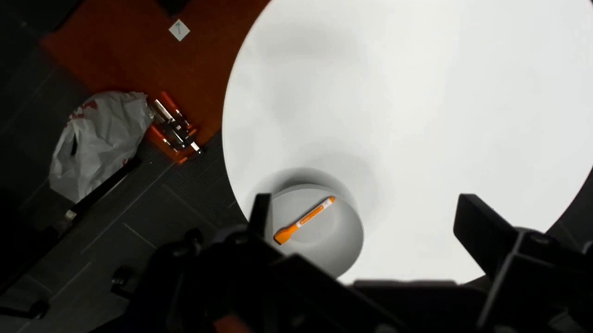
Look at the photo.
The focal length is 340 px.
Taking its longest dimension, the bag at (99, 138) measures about 39.9 cm.
